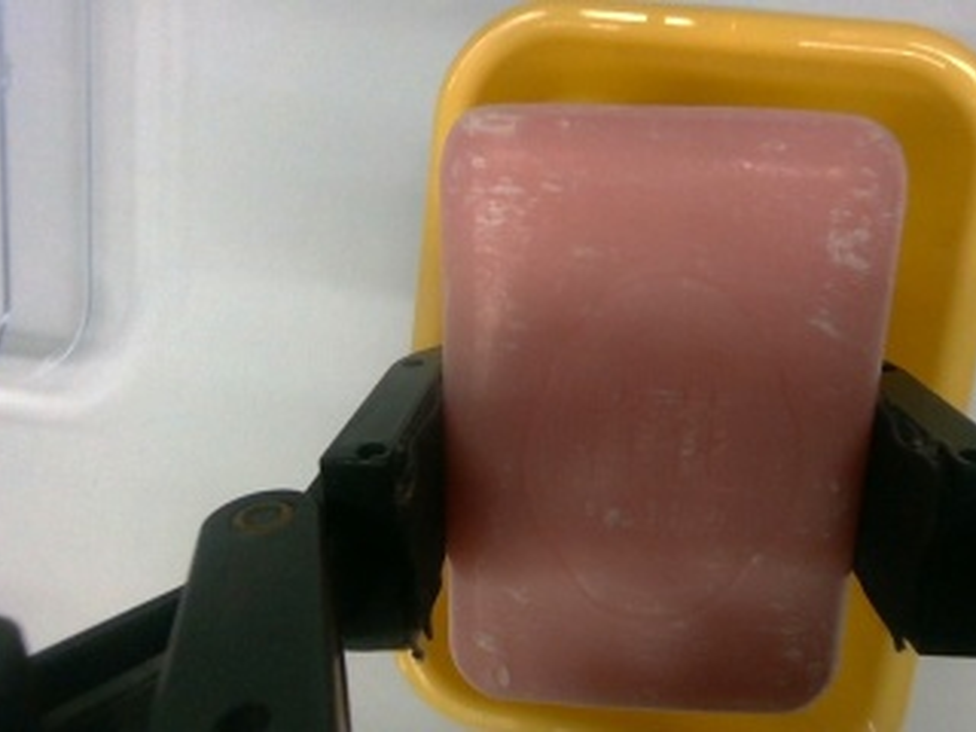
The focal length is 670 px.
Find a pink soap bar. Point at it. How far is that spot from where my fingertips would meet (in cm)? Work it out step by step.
Where the fingertips would meet: pixel (624, 404), depth ≈ 11.2 cm
Pink soap bar: pixel (669, 236), depth ≈ 6.4 cm
Forward = object depth − fingertip depth = 6.4 − 11.2 = -4.8 cm
Right of the fingertips ≈ 0.1 cm
Down from the fingertips ≈ -1.9 cm
Total distance = √(forward² + right² + down²) = √((-4.8)² + 0.1² + (-1.9)²) = 5.2 cm
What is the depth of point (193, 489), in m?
0.166
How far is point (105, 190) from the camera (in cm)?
16.0
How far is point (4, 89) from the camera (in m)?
0.159
